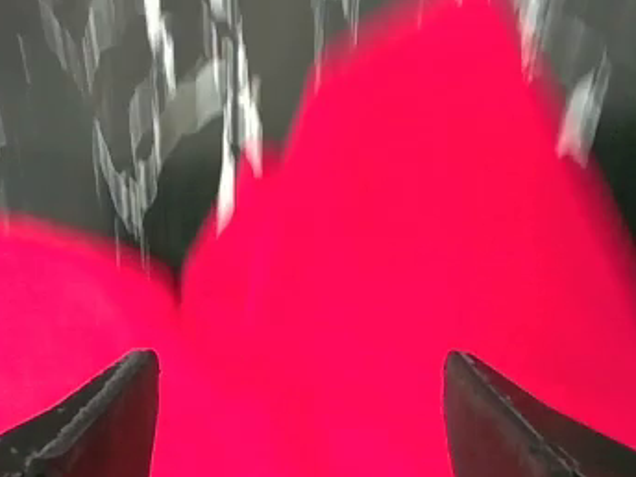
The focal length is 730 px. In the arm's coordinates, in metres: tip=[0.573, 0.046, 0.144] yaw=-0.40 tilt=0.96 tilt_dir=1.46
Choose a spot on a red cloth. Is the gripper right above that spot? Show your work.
Red cloth: pixel (420, 228)
Where the gripper would land: (430, 335)
Offset right in the picture ≈ -0.003 m
Offset up in the picture ≈ 0.039 m
Picture right, in the arm's axes = (cos(yaw), sin(yaw)) = (cos(-0.40), sin(-0.40)) = (0.921, -0.389)
Picture up, in the arm's axes = (-sin(yaw), cos(yaw)) = (0.389, 0.921)
Move = offset right × picture right + offset up × picture up = -0.003 × (0.921, -0.389) + 0.039 × (0.389, 0.921) = (0.012, 0.037) m
Goal = tip + move = (0.573, 0.046) + (0.012, 0.037) = (0.585, 0.083) m
Length of the move = √(0.012² + 0.037²) = 0.039 m
Lined up (within 0.02 m)? 0.039 ≥ 0.02, so no
